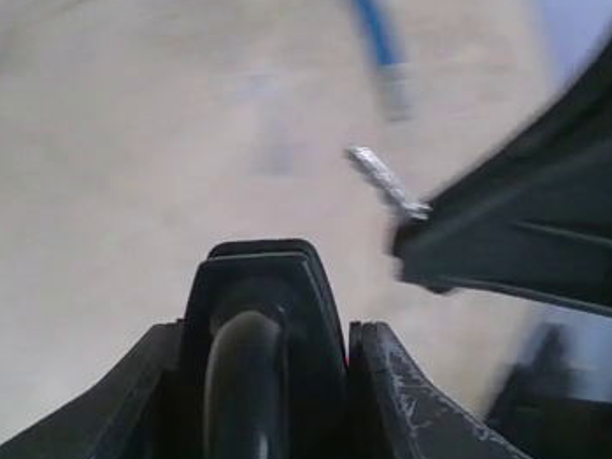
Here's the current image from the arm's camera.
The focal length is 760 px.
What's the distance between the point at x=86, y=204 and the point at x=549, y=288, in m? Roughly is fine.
The distance is about 0.18 m.
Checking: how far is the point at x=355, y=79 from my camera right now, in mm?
About 450 mm from the camera.
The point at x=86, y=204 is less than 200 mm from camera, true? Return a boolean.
False
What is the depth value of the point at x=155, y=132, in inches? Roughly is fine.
The depth is 13 in.
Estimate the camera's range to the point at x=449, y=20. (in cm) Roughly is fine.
Maybe 54 cm.
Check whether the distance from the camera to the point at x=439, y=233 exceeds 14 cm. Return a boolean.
True
